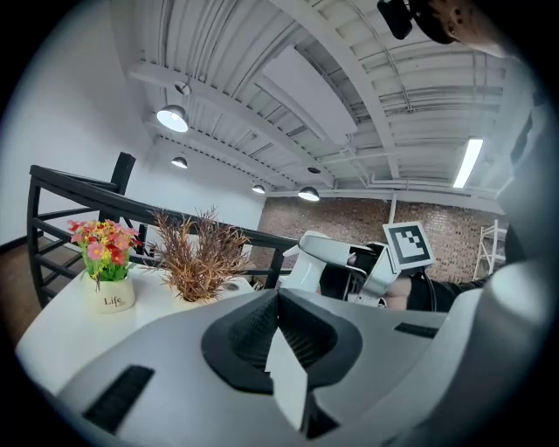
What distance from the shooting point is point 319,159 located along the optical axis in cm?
430.5

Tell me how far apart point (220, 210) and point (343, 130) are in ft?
21.501

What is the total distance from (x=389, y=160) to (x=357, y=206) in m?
2.332

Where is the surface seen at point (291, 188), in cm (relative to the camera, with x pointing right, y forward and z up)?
(61.5, 715.0, 192.2)

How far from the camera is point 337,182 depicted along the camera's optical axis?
18.372 feet

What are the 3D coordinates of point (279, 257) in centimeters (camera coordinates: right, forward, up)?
(-0.9, 107.3, -29.3)

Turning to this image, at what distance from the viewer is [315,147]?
3.720 meters

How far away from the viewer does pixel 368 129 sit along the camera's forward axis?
7.670 ft

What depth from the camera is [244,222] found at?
7716mm

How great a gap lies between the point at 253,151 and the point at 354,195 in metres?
4.320

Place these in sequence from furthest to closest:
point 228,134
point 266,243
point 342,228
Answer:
point 342,228
point 228,134
point 266,243

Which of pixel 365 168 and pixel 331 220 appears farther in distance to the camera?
pixel 331 220

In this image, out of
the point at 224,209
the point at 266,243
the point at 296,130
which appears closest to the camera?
the point at 266,243

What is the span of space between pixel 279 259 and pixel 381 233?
4330 mm

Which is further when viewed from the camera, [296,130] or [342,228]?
[342,228]

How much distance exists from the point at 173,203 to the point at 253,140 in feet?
15.771

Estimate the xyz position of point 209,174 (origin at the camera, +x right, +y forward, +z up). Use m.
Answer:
(-3.637, 6.079, 2.499)

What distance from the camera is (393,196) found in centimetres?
343.3

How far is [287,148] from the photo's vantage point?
349.8 centimetres

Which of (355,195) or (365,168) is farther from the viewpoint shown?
(355,195)

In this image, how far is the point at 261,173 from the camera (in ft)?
19.205

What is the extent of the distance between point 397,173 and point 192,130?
6800 mm

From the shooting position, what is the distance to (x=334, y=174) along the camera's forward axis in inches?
202.47
